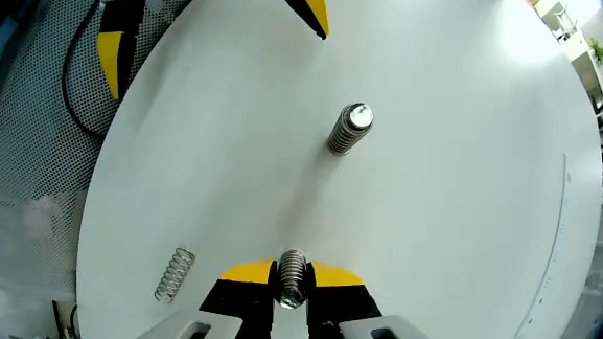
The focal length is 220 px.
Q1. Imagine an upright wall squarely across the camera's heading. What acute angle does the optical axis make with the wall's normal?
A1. 84 degrees

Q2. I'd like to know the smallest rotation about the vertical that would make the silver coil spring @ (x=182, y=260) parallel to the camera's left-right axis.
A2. 58 degrees

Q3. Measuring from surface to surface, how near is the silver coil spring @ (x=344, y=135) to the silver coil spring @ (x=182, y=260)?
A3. 12 centimeters

